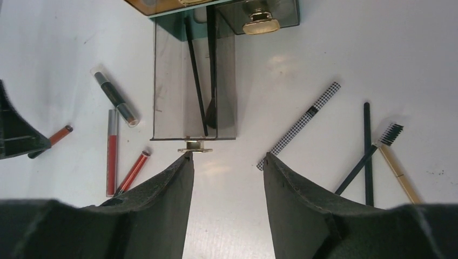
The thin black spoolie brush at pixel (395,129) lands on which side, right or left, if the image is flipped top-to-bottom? Right
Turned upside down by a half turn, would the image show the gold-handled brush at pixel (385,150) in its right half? No
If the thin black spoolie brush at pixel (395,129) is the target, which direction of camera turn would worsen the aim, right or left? Left
